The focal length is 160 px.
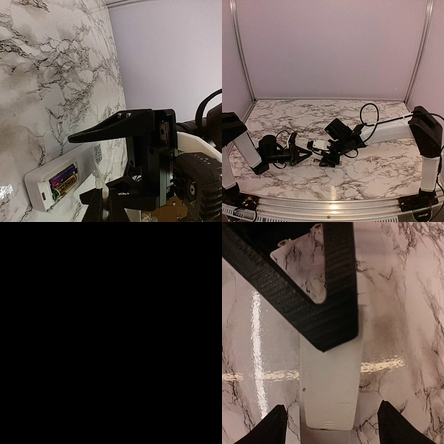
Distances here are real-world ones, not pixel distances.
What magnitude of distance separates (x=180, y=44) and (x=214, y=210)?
0.779 m

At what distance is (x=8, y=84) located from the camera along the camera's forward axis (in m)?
0.104

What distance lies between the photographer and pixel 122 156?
1.618ft

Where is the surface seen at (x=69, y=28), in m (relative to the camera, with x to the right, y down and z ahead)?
(-0.067, -0.135, 0.226)

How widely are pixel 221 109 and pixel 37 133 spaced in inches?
7.74

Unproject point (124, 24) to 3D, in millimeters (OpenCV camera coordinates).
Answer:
(71, -445, 718)

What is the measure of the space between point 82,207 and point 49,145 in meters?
0.108

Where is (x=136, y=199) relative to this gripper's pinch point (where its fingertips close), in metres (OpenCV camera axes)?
(0.028, 0.031, 0.043)

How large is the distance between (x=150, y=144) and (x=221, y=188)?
8.9cm

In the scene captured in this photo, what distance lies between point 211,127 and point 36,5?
252 mm

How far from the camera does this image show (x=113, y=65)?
576 mm

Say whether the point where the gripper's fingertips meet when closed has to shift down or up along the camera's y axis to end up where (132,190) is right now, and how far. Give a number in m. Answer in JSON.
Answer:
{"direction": "down", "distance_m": 0.033}

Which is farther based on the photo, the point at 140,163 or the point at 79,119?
the point at 79,119

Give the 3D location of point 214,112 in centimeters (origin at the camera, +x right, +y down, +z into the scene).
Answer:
(12.4, 0.1, 15.9)

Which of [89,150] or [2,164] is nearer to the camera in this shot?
[2,164]

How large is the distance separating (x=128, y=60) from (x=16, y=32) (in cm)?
67.2

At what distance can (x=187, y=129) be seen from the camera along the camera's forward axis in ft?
0.574

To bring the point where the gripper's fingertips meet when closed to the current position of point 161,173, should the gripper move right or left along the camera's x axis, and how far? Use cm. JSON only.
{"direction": "right", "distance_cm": 5.3}

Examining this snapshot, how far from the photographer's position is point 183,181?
0.107m

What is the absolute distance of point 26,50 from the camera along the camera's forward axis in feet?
0.419

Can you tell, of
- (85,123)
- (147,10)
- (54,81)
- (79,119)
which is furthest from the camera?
(147,10)

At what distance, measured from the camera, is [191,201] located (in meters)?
0.089

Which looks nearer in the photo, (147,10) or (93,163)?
(93,163)

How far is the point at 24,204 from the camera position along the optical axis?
0.096m

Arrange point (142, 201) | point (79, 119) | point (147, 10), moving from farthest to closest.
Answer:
point (147, 10), point (79, 119), point (142, 201)

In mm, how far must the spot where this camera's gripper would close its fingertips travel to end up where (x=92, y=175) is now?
157

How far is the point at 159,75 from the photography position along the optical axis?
0.719m
